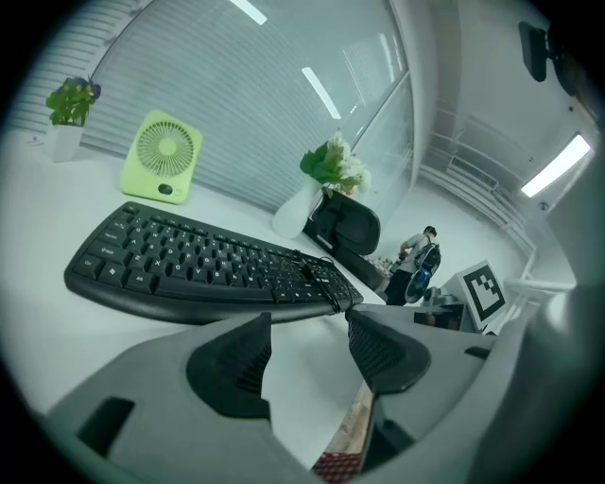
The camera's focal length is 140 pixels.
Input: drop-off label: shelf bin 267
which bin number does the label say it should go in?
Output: it should go in bin 267.
Input: Depth to the spot at pixel (435, 210), please. A rough figure will do. Say it as you would aloud.
Output: two hundred nineteen centimetres
Input: Is the spot at pixel (431, 214) nearer to the camera than the spot at pixel (331, 128), or the other way round?
Output: the spot at pixel (331, 128)
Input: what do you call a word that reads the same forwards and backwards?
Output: a palindrome
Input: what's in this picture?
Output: a gripper is held over a white desk with a black keyboard, a small green fan and some potted or vased flowers, with a person standing in the background.
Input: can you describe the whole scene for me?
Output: it's a wide fisheye view of a bright room, with the gripper's two dark-tipped fingers at the bottom. a black keyboard lies on a white surface near a lime green fan, a little plant in a white pot and white flowers in a white vase. farther back there's a person and a box with a black and white square marker on it.
Input: From where this photo was taken, how far away is the spot at pixel (415, 214)? A rough figure will do. Say it as you would aloud.
Output: two hundred thirty-six centimetres
Input: Give me the depth of the keyboard at (208, 269). A rough figure will do. Say it as you would aloud.
Output: twelve centimetres
